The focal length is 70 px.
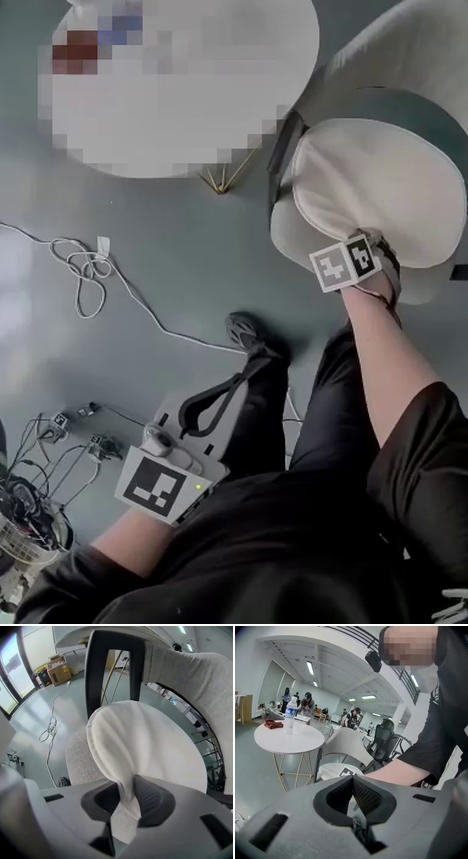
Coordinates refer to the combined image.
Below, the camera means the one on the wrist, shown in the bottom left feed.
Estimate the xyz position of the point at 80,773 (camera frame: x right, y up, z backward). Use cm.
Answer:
(-7.4, -6.1, -12.9)

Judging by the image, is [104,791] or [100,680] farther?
[100,680]

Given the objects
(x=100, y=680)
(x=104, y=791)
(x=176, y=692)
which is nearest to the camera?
(x=104, y=791)

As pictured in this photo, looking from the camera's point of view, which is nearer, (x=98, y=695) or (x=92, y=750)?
(x=92, y=750)

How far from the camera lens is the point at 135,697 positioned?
181mm

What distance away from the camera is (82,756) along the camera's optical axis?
0.143 metres

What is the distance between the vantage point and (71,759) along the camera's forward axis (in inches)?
5.71

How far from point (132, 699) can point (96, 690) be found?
11.4 cm

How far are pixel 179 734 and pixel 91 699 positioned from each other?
269mm

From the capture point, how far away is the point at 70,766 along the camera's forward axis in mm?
138

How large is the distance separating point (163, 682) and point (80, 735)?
0.914 feet

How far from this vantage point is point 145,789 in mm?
72

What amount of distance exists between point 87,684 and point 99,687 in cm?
2.6

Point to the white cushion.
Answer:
[154, 744]

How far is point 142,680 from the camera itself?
0.469 ft

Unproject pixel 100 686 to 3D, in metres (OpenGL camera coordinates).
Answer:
(-0.040, 0.122, -0.127)

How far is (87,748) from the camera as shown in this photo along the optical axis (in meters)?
0.149

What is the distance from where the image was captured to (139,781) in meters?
0.086
